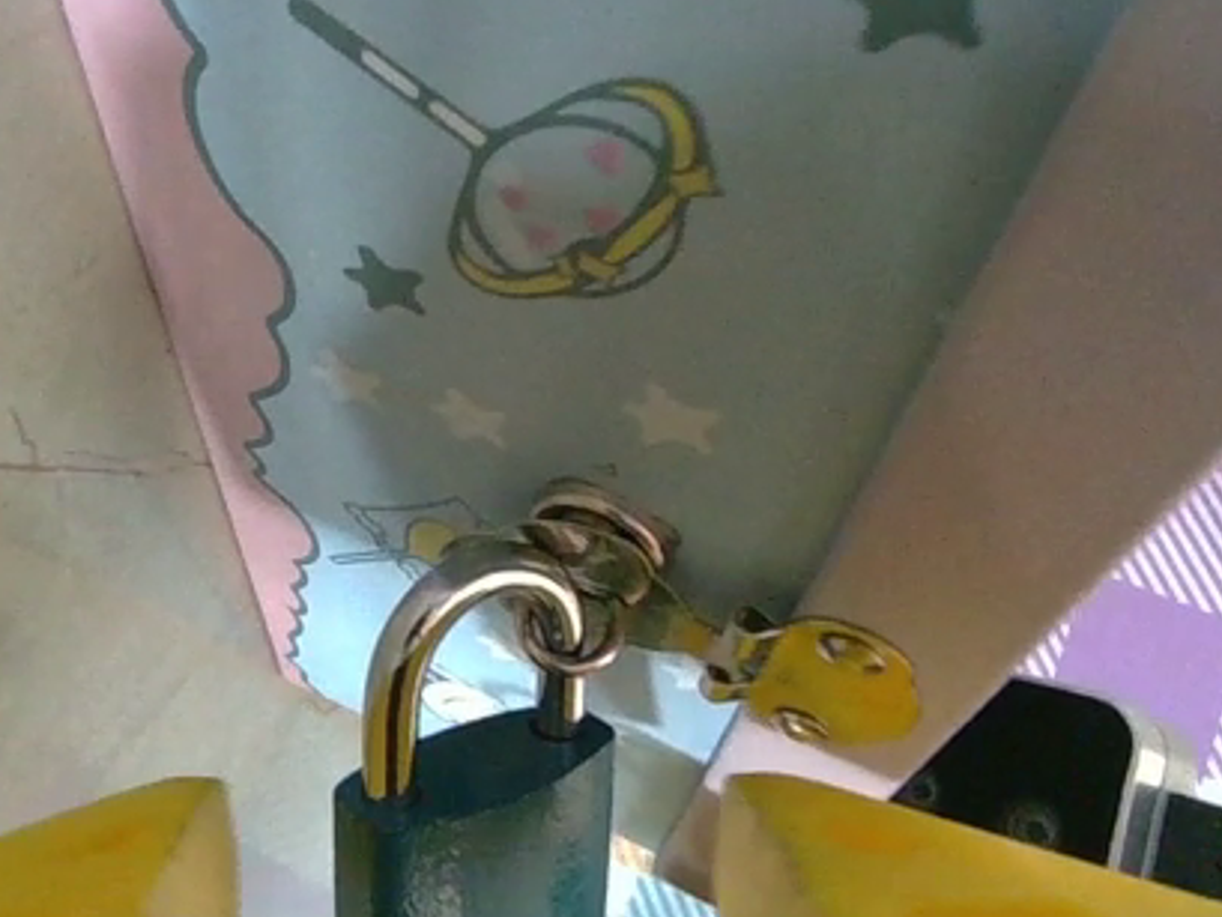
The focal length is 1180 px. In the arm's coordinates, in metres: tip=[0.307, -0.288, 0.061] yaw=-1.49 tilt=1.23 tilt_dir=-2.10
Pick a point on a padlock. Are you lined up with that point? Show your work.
Padlock: pixel (476, 882)
Going straight down, the gripper lands at: (473, 835)
Error right in the picture ≈ -0.004 m
Error up in the picture ≈ 0.001 m
Picture right, in the arm's axes = (cos(yaw), sin(yaw)) = (cos(-1.49), sin(-1.49)) = (0.081, -0.997)
Picture up, in the arm's axes = (-sin(yaw), cos(yaw)) = (0.997, 0.081)
Move = error right * picture right + error up * picture up = -0.004 * (0.081, -0.997) + 0.001 * (0.997, 0.081) = (0.001, 0.004) m
Target = tip + move = (0.307, -0.288) + (0.001, 0.004) = (0.308, -0.284) m
Length of the move = sqrt(0.001^2 + 0.004^2) = 0.004 m
Lined up (within 0.02 m)? 0.004 < 0.02, so yes
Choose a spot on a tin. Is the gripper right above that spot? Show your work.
Tin: pixel (721, 61)
Going straight down, the gripper lands at: (473, 835)
Error right in the picture ≈ 0.029 m
Error up in the picture ≈ 0.056 m
Picture right, in the arm's axes = (cos(yaw), sin(yaw)) = (cos(-1.49), sin(-1.49)) = (0.081, -0.997)
Picture up, in the arm's axes = (-sin(yaw), cos(yaw)) = (0.997, 0.081)
Move = error right * picture right + error up * picture up = 0.029 * (0.081, -0.997) + 0.056 * (0.997, 0.081) = (0.058, -0.024) m
Target = tip + move = (0.307, -0.288) + (0.058, -0.024) = (0.365, -0.312) m
Length of the move = sqrt(0.058^2 + (-0.024)^2) = 0.063 m
Lined up (within 0.02 m)? 0.063 >= 0.02, so no
